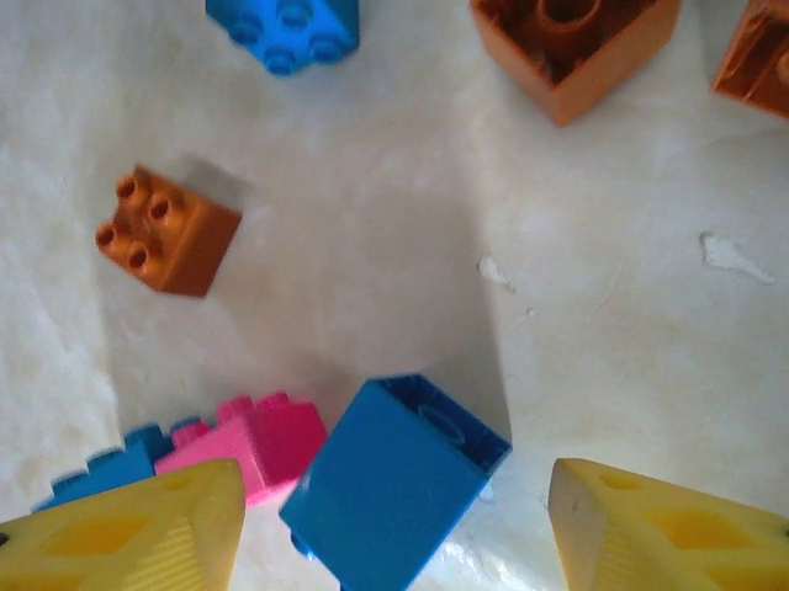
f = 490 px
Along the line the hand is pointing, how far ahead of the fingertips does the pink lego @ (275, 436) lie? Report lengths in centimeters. ~2.5 cm
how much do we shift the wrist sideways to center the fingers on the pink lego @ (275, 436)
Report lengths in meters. left: 0.030 m
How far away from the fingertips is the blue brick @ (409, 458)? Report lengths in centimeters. ~0.6 cm
